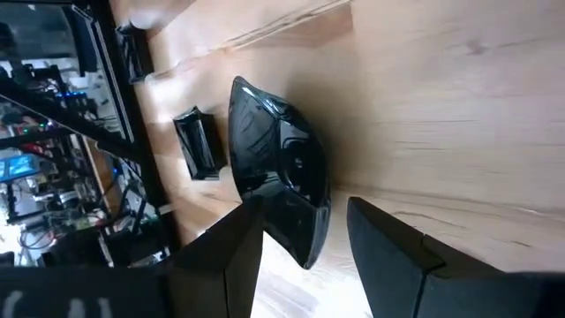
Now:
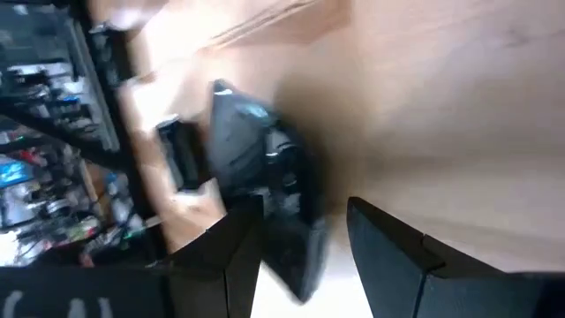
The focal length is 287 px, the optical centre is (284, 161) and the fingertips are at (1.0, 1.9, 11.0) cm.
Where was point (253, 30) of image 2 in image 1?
[268, 34]
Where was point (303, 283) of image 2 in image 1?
[309, 252]
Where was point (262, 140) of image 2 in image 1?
[276, 129]
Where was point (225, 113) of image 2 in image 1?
[243, 106]
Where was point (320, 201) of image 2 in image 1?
[326, 183]
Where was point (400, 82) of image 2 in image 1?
[393, 82]
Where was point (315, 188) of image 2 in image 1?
[323, 171]
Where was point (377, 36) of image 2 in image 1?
[374, 43]
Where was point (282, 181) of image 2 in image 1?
[293, 164]
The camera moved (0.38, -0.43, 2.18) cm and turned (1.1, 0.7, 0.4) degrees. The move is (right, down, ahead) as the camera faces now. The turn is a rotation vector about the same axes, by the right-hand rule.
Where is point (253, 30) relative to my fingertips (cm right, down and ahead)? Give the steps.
Match in image 1: (268, 34)
Lens distortion: small
With the camera's turn undone = (268, 34) rotated by (-1.1, -0.7, -0.4) degrees = (264, 41)
Parallax in x = 264 - 253 = 11 px
Pixels from centre = 264 - 284 = -20 px
Depth = (focal length * move right - pixels from centre * move ahead) / parallax = (287 * 0.38 - (-20) * 2.18) / 11 = (109.06 - (-43.6)) / 11 = 152.66 / 11 = 13.9 cm
Right of the camera = (x - centre x) * depth / focal length = (253 - 284) * 13.9 / 287 = -1.5 cm
Down from the camera = (y - centre y) * depth / focal length = (30 - 161) * 13.9 / 287 = -6.3 cm
Offset = (right, down, depth) - fingertips = (-1.5, -6.3, 13.9) - (1.0, 1.9, 11.0) = (-2.5, -8.2, 2.9) cm
Between the fingers? no
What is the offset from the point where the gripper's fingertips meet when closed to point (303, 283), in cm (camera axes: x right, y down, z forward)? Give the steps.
Match in image 1: (309, 252)
Lens distortion: small
With the camera's turn undone = (309, 252) rotated by (-1.1, -0.7, -0.4) degrees = (306, 258)
Parallax in y = 258 - 283 = -25 px
Pixels from centre = 258 - 161 = 97 px
Depth = (focal length * move down - pixels from centre * move ahead) / parallax = (287 * (-0.43) - 97 * 2.18) / (-25) = (-123.41 - 211.46) / (-25) = -334.87 / (-25) = 13.4 cm
Right of the camera = (x - centre x) * depth / focal length = (303 - 284) * 13.4 / 287 = 0.9 cm
Down from the camera = (y - centre y) * depth / focal length = (283 - 161) * 13.4 / 287 = 5.7 cm
Offset = (right, down, depth) - fingertips = (0.9, 5.7, 13.4) - (1.0, 1.9, 11.0) = (-0.1, 3.8, 2.4) cm
Between the fingers? no
